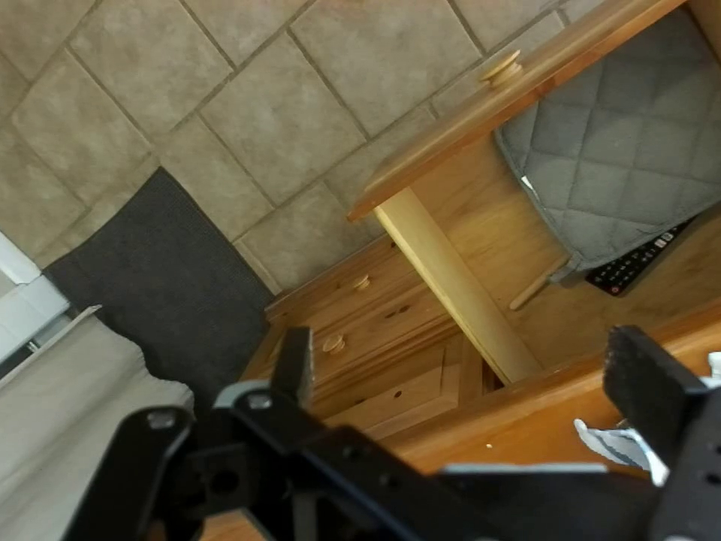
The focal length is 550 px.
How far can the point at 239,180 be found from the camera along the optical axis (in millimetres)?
1428

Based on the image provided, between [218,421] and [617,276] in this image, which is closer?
[218,421]

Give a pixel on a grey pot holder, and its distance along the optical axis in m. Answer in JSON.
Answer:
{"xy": [633, 143], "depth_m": 0.581}

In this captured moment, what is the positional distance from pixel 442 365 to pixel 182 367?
1238 mm

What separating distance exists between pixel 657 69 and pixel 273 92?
0.93 meters

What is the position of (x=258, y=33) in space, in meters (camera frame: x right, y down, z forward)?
(-0.229, -0.534, 1.245)

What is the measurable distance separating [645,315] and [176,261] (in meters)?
1.25

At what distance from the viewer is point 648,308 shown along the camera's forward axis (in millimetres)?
684

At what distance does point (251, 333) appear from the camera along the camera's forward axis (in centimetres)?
163.2

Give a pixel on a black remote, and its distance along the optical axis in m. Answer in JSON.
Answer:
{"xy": [635, 264], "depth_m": 0.654}

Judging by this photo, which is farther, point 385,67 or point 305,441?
point 385,67

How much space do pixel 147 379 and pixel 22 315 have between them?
402 millimetres

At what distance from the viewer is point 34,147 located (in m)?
1.51

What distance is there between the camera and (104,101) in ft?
4.59

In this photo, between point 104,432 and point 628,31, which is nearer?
point 628,31

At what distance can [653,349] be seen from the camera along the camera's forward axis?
13.8cm

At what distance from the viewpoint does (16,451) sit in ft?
4.34

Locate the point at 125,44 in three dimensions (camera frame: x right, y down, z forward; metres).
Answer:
(-0.562, -0.539, 1.318)

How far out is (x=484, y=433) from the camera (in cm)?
49.7
